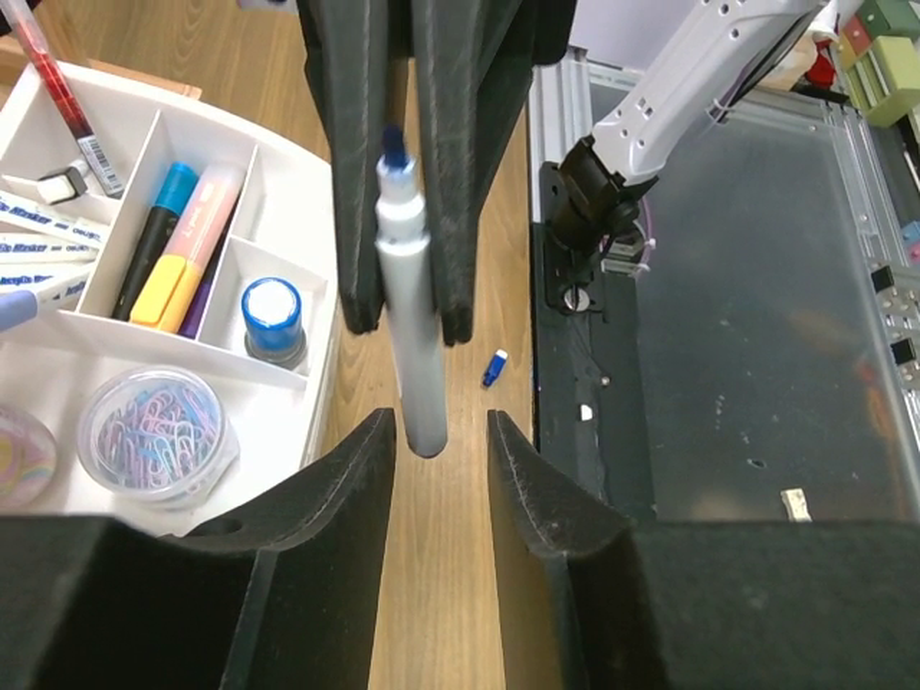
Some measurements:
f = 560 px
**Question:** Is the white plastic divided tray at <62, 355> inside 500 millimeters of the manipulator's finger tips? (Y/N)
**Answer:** Y

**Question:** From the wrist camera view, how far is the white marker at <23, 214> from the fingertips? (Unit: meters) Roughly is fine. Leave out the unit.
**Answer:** 0.24

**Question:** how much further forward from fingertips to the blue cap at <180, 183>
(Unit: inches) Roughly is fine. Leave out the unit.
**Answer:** 8

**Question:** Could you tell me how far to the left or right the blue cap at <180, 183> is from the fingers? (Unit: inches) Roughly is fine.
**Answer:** left 6

